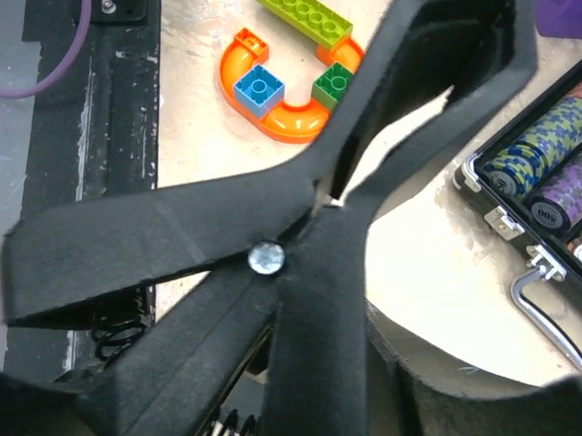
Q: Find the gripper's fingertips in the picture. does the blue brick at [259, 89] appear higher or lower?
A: Higher.
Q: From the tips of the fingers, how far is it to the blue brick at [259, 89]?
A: About 0.276 m.
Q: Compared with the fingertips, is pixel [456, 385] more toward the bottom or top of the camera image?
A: Bottom.
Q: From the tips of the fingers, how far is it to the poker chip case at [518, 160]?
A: About 0.285 m.
